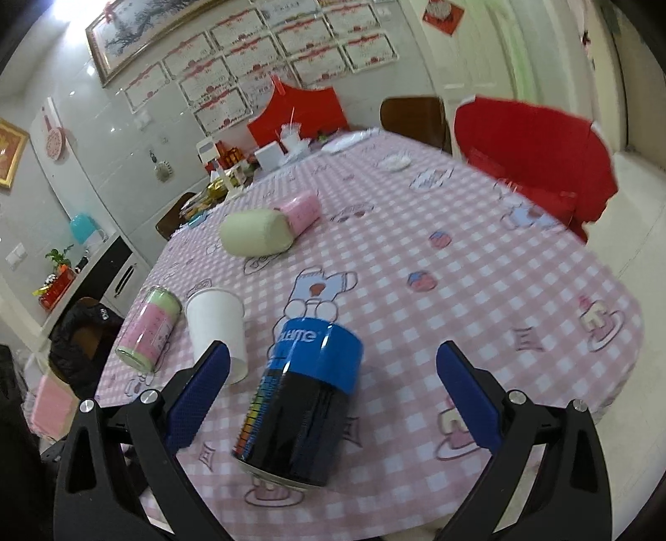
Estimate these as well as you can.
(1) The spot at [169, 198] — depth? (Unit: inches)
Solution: 48.5 in.
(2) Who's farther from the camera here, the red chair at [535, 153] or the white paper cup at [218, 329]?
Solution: The red chair.
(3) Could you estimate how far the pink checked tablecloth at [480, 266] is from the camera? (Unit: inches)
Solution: 8.9 in.
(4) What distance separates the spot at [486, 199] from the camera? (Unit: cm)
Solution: 29.5 cm.
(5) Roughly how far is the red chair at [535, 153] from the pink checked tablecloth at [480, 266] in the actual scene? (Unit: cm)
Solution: 38.3 cm.
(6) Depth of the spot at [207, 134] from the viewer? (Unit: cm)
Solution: 108.9 cm.
